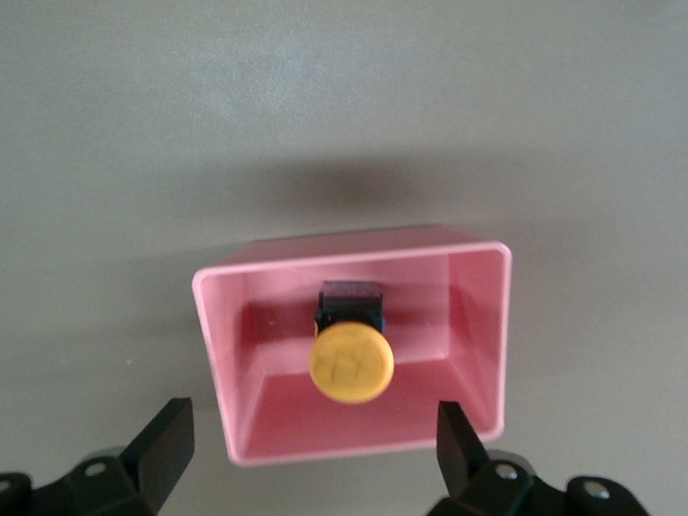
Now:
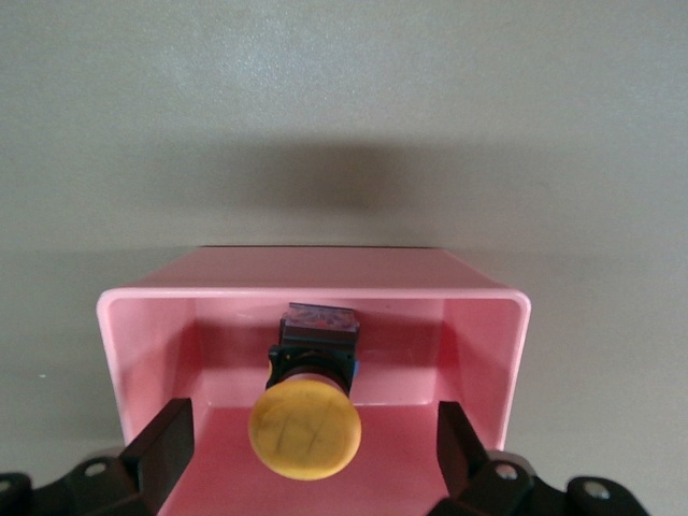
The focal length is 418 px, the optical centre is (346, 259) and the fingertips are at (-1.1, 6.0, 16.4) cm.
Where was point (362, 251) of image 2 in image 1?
[378, 231]
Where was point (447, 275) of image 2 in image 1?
[446, 240]
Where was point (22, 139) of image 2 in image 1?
[107, 171]
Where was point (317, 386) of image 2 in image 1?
[358, 327]
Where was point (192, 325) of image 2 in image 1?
[248, 307]
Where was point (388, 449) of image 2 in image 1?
[415, 394]
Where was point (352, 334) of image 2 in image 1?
[377, 298]
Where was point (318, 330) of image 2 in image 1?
[350, 297]
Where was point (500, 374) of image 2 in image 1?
[496, 313]
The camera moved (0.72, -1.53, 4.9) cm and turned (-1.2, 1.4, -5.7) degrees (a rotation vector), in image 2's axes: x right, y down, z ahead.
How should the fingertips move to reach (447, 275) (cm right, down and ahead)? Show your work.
Same point in image 1: (446, 240)
Lens distortion: small
Without the rotation = (446, 240) rotated by (1.2, -1.4, 5.7) degrees = (437, 241)
Parallax in y = 241 - 275 = -34 px
Pixels from centre = 241 - 259 = -18 px
Depth = (focal length * move down - pixels from centre * move ahead) / parallax = (418 * (-1.53) - (-18) * 4.9) / (-34) = (-639.54 - (-88.2)) / (-34) = -551.34 / (-34) = 16.2 cm
Right of the camera = (x - centre x) * depth / focal length = (447 - 346) * 16.2 / 418 = 3.9 cm
Down from the camera = (y - centre y) * depth / focal length = (275 - 259) * 16.2 / 418 = 0.6 cm
Offset = (right, down, depth) - fingertips = (3.9, 0.6, 16.2) - (-1.1, 6.0, 16.4) = (5.0, -5.4, -0.2) cm
Between the fingers? no
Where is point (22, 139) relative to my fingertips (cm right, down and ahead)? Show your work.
Same point in image 1: (107, 171)
Lens distortion: small
Without the rotation = (107, 171) rotated by (1.2, -1.4, 5.7) degrees = (103, 136)
Parallax in x = 103 - 22 = 81 px
Pixels from centre = 103 - 346 = -243 px
Depth = (focal length * move right - pixels from centre * move ahead) / parallax = (418 * 0.72 - (-243) * 4.9) / 81 = (300.96 - (-1190.7)) / 81 = 1491.66 / 81 = 18.4 cm
Right of the camera ≈ -14.5 cm
Down from the camera ≈ -5.4 cm
Offset = (right, down, depth) - fingertips = (-14.5, -5.4, 18.4) - (-1.1, 6.0, 16.4) = (-13.4, -11.4, 2.0) cm
Between the fingers? no
